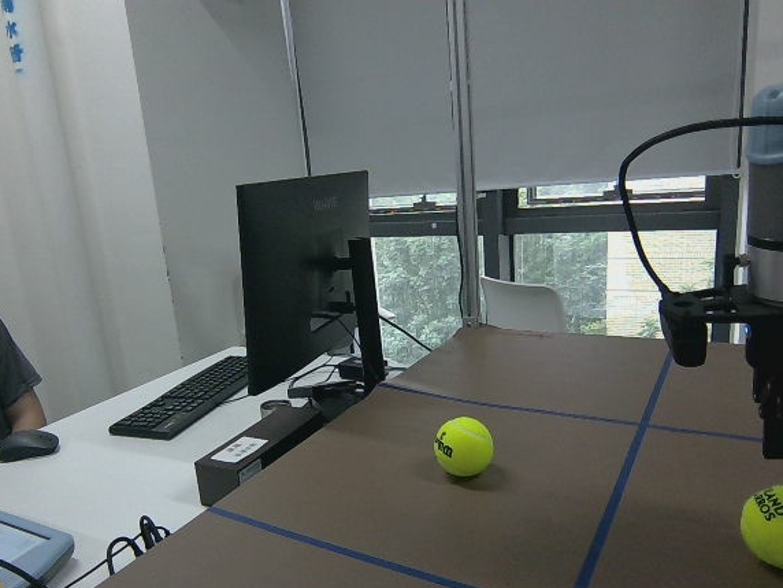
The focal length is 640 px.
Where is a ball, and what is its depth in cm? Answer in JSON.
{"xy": [464, 442], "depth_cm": 72.2}
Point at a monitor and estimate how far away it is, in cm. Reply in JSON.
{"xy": [304, 226], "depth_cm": 106.9}
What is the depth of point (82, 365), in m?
2.491
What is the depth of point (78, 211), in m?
2.403
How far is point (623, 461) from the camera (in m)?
0.744
